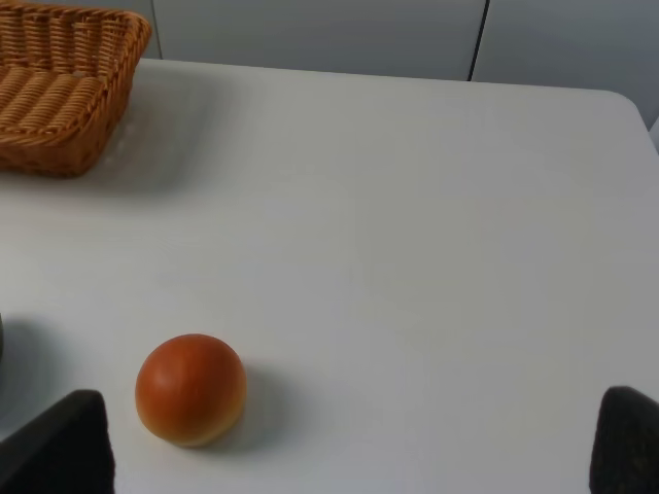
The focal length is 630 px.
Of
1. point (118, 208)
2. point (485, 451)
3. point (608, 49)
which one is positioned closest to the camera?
point (485, 451)

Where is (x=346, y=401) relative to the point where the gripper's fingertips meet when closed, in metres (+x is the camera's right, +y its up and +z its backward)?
(0.007, -0.070, -0.286)

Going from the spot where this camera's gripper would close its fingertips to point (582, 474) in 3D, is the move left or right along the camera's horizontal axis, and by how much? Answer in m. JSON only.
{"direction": "right", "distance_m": 0.150}

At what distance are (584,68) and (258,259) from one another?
47.3cm

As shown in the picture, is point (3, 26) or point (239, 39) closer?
point (3, 26)

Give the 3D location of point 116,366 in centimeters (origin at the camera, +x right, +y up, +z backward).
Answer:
(-14.0, -7.8, -41.3)

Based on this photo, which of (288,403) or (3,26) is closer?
(288,403)

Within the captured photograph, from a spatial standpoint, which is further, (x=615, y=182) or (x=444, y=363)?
(x=615, y=182)

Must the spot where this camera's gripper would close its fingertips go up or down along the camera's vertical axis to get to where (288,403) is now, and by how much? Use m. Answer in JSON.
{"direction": "down", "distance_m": 0.070}

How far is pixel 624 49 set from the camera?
2.302 feet

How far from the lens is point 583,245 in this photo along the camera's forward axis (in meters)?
0.516

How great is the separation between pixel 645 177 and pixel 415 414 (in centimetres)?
33.7

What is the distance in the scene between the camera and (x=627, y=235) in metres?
0.527

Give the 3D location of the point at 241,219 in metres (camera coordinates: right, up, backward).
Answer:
(-0.073, 0.023, -0.507)

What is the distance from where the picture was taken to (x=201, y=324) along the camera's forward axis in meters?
0.438

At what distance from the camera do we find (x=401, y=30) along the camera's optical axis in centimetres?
72.0

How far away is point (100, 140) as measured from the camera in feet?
1.734

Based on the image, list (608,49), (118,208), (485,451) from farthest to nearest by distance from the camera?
(608,49)
(118,208)
(485,451)

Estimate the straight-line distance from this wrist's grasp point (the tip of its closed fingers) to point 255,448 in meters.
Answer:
0.282

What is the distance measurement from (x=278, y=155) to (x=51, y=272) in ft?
0.693

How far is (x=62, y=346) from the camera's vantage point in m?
0.420

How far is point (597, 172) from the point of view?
578mm

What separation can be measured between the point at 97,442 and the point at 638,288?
18.24 inches

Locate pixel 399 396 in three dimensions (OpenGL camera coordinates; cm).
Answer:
(4.4, -9.7, -41.2)

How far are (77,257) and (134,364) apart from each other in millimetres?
107

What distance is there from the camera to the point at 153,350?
0.381m

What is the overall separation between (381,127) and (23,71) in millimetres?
348
